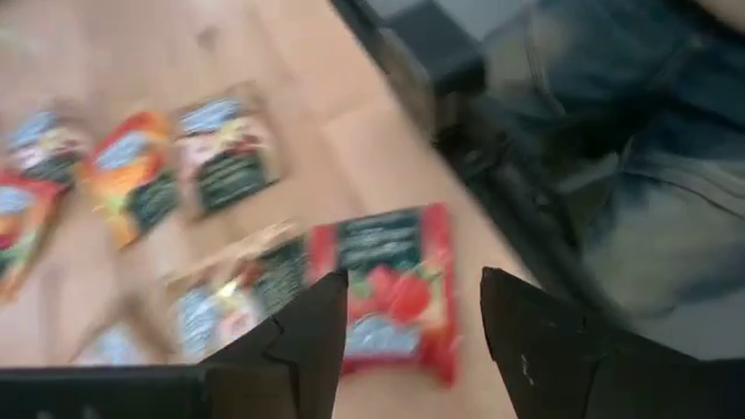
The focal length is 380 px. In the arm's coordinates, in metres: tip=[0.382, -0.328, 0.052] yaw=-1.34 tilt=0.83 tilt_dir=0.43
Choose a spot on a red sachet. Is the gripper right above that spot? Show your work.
Red sachet: at (390, 285)
Spot straight below the gripper: (427, 313)
Gap right in the image ~ -0.015 m
Gap up in the image ~ 0.013 m
Image right, in the arm's axes = (cos(yaw), sin(yaw)) = (cos(-1.34), sin(-1.34)) = (0.229, -0.973)
Image up, in the arm's axes = (-sin(yaw), cos(yaw)) = (0.973, 0.229)
Move = gap right * image right + gap up * image up = -0.015 * (0.229, -0.973) + 0.013 * (0.973, 0.229) = (0.009, 0.018) m
New position = tip + move = (0.382, -0.328) + (0.009, 0.018) = (0.391, -0.310) m
Distance to move = sqrt(0.009**2 + 0.018**2) = 0.02012 m
Lined up (within 0.02 m)? 0.02012 >= 0.02, so no
